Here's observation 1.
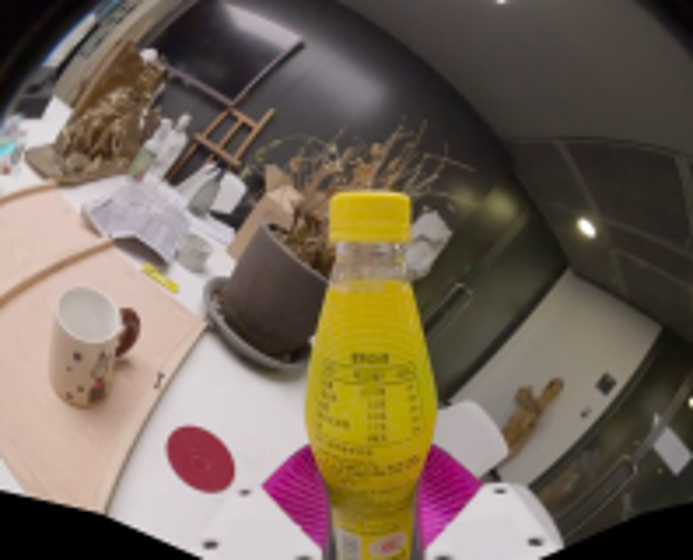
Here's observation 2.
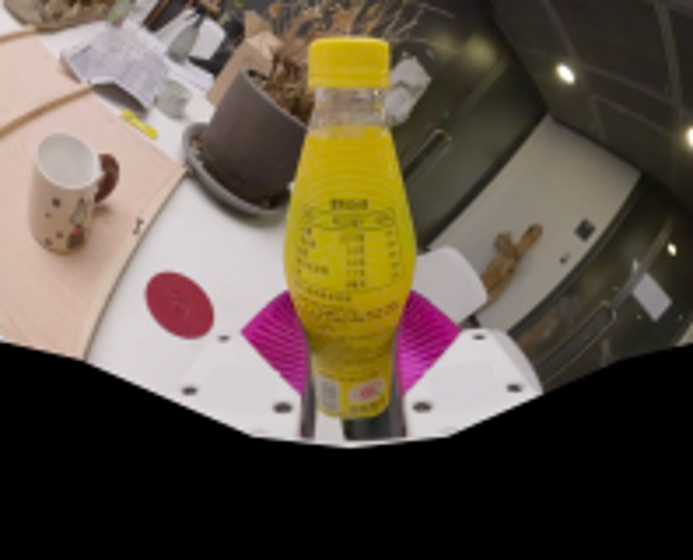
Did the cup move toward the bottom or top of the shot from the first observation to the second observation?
top

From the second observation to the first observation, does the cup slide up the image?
no

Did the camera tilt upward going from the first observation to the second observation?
no

